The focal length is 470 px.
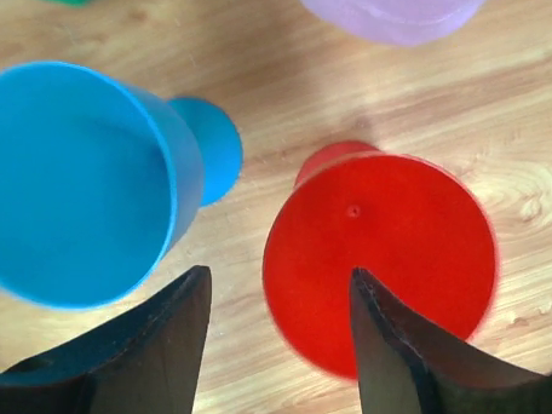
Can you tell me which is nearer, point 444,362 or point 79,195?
point 444,362

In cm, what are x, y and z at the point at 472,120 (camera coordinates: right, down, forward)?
(13.1, -5.8, 30.8)

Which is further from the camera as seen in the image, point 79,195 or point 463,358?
point 79,195

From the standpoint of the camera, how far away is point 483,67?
0.301 metres

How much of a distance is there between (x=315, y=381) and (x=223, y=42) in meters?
0.250

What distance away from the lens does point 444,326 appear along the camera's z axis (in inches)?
6.84

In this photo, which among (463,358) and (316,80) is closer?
(463,358)

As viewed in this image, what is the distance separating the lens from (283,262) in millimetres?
184

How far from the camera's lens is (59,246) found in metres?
0.199

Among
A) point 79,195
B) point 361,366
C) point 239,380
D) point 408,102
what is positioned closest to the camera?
point 361,366

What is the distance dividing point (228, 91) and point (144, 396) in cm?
25.4

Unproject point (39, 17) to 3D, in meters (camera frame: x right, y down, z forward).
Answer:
(-0.153, -0.123, 0.313)

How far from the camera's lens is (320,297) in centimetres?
20.7

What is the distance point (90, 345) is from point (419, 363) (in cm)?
5.8

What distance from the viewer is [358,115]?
31.2 cm

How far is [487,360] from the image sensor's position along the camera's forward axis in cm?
7.5

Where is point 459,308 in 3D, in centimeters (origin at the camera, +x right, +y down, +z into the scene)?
(6.8, 3.8, 17.1)

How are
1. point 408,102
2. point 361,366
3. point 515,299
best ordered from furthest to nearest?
point 515,299 → point 408,102 → point 361,366

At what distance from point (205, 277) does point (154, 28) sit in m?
0.223

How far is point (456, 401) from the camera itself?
0.160 feet

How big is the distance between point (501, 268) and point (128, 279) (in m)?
0.262

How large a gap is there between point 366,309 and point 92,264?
129 millimetres

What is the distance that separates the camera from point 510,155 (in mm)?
310
